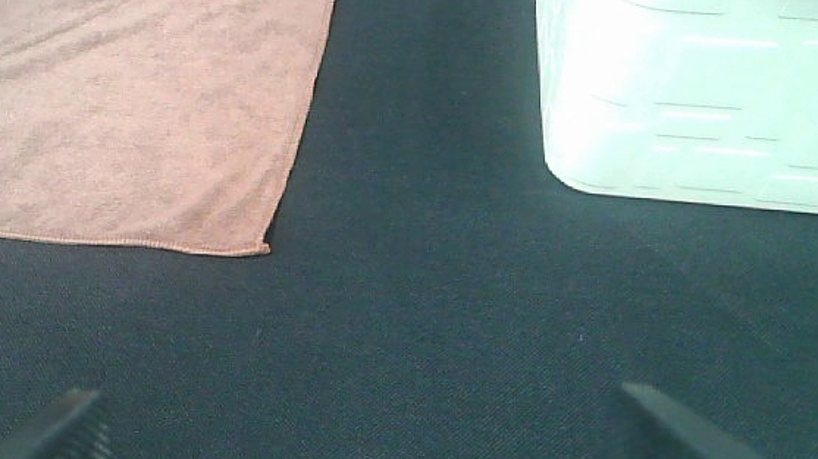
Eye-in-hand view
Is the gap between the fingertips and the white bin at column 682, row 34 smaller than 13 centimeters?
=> no
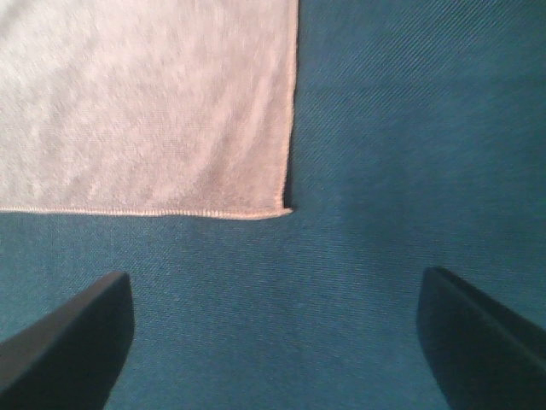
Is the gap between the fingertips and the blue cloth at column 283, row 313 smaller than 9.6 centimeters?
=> no
